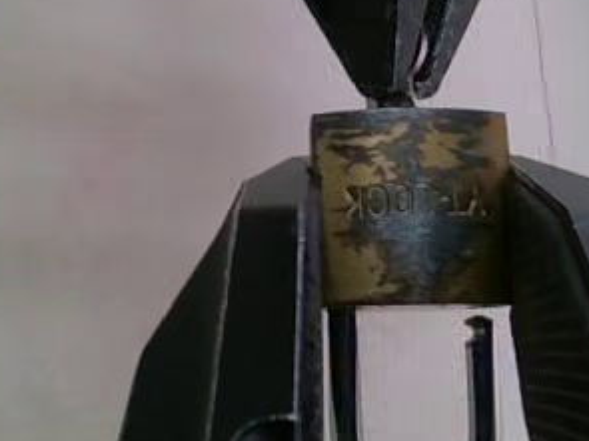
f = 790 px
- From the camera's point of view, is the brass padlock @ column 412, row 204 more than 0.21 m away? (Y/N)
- N.
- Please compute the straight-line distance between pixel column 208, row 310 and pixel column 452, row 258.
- Somewhere around 0.033 m.
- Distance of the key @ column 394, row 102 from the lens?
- The camera is 0.096 m from the key @ column 394, row 102.
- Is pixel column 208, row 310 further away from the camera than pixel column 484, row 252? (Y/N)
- N.
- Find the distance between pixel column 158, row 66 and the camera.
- Approximately 0.168 m.
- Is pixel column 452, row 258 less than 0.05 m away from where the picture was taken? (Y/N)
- N.
